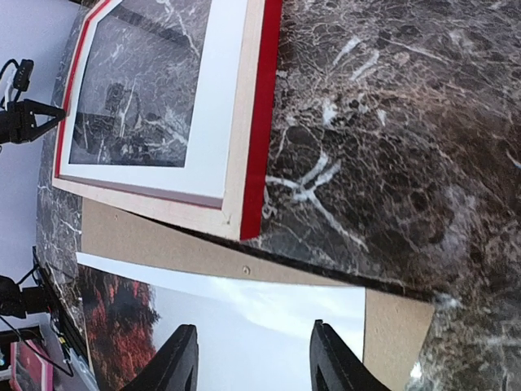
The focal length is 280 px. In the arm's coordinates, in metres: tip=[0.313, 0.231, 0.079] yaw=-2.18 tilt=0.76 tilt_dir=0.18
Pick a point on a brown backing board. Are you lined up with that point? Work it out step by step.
Brown backing board: pixel (120, 235)
Going straight down, the gripper lands at: (317, 295)
Error right in the picture ≈ -0.217 m
Error up in the picture ≈ 0.022 m
Picture right, in the arm's axes = (cos(yaw), sin(yaw)) = (cos(-2.18), sin(-2.18)) = (-0.572, -0.820)
Picture up, in the arm's axes = (-sin(yaw), cos(yaw)) = (0.820, -0.572)
Move = error right × picture right + error up × picture up = -0.217 × (-0.572, -0.820) + 0.022 × (0.820, -0.572) = (0.142, 0.165) m
New position = tip + move = (0.313, 0.231) + (0.142, 0.165) = (0.455, 0.396) m
Length of the move = √(0.142² + 0.165²) = 0.218 m
Lined up (within 0.02 m)? 0.218 ≥ 0.02, so no
